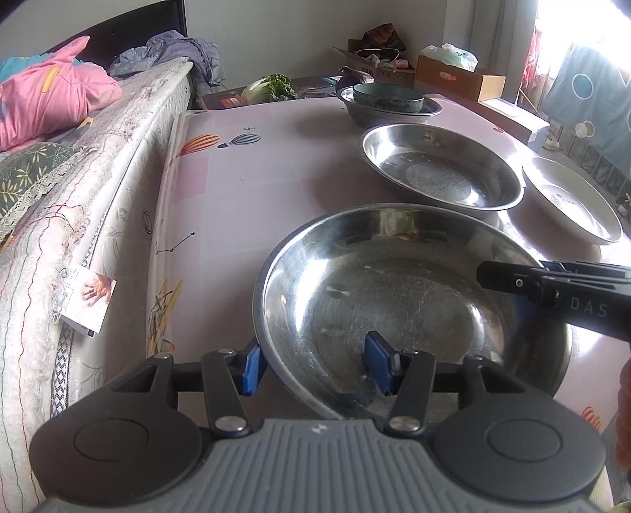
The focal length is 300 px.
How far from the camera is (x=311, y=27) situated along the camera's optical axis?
4.567 ft

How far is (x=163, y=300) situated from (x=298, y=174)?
0.197 m

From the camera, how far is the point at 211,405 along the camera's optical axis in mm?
67

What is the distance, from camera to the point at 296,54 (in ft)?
4.978

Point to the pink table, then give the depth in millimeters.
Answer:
(256, 189), 299 millimeters

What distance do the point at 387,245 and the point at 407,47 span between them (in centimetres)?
184.6

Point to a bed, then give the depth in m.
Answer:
(79, 189), 0.227 m

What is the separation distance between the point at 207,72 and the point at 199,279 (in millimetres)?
1454

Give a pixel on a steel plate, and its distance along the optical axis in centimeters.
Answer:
(410,299), 18.7 centimeters

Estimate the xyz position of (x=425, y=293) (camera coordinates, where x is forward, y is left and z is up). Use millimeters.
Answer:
(189, -73, -16)

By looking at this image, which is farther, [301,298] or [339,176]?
[339,176]

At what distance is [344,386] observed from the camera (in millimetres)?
146

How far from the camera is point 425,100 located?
417mm

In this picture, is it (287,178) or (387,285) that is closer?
(387,285)

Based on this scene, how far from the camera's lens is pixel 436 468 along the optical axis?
44mm

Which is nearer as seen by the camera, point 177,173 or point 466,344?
point 466,344

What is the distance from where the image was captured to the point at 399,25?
1.318m

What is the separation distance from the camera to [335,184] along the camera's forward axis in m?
0.306

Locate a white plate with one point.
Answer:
(571, 197)

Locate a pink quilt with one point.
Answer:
(47, 98)

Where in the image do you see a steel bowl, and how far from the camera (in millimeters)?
(389, 115), 358 millimeters

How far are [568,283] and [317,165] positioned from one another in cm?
28.8

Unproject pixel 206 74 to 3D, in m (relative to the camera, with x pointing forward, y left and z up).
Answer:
(1.172, 0.561, 0.986)
